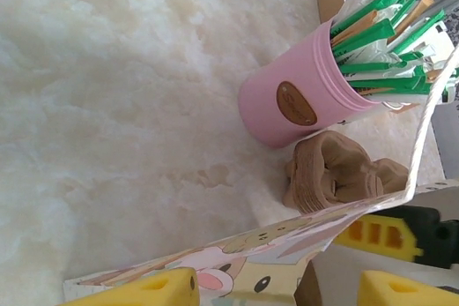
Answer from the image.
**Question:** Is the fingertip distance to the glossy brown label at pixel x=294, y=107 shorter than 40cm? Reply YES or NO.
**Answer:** YES

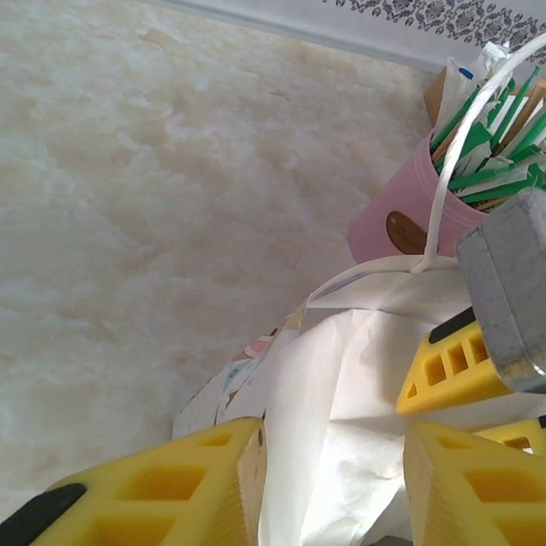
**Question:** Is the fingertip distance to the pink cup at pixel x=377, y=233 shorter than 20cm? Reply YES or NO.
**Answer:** NO

